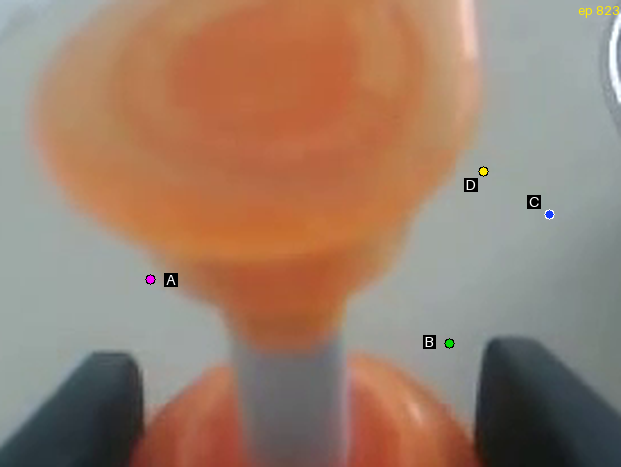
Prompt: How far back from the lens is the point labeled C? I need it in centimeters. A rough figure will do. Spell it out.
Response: forty-six centimetres

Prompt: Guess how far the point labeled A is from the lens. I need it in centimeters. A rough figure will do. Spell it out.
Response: forty-seven centimetres

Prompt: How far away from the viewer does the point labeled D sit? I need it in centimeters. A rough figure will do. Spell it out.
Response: forty-eight centimetres

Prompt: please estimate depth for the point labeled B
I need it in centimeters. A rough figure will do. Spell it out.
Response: forty-two centimetres

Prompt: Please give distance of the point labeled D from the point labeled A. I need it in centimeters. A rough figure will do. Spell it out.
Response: fifteen centimetres

